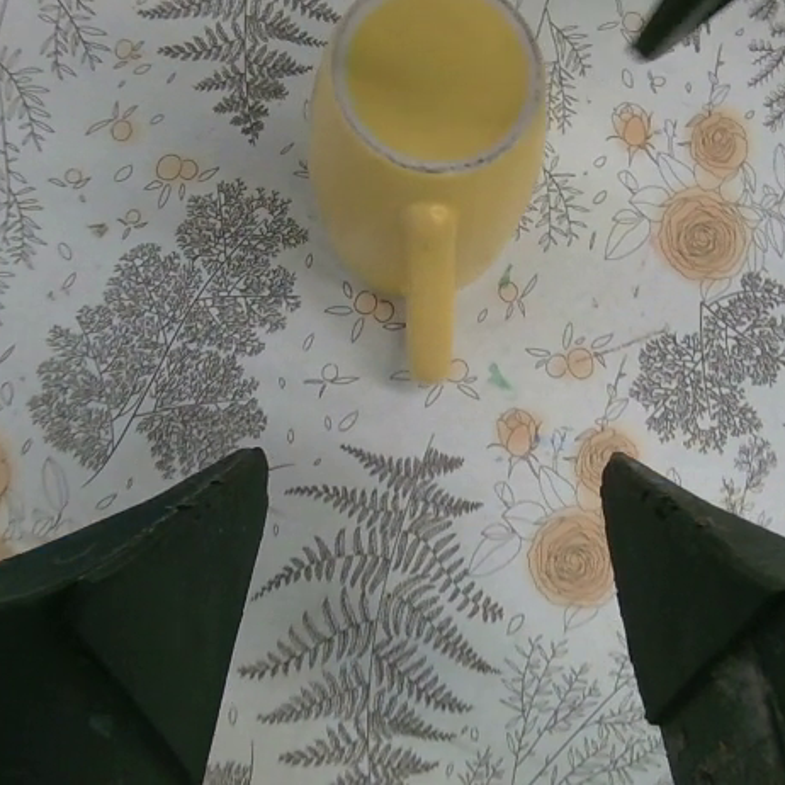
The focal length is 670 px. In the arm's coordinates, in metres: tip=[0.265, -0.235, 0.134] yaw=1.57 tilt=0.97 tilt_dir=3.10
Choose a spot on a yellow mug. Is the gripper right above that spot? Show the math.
Yellow mug: at (427, 97)
Spot straight below the gripper: (413, 462)
Gap right in the image ≈ -0.002 m
Gap up in the image ≈ 0.096 m
Image right, in the arm's axes = (cos(yaw), sin(yaw)) = (cos(1.57), sin(1.57)) = (0.001, 1.000)
Image up, in the arm's axes = (-sin(yaw), cos(yaw)) = (-1.000, 0.001)
Move = gap right × image right + gap up × image up = -0.002 × (0.001, 1.000) + 0.096 × (-1.000, 0.001) = (-0.096, -0.002) m
Target = tip + move = (0.265, -0.235) + (-0.096, -0.002) = (0.169, -0.237) m
Length of the move = √((-0.096)² + (-0.002)²) = 0.096 m
Lined up (within 0.02 m)? 0.096 ≥ 0.02, so no
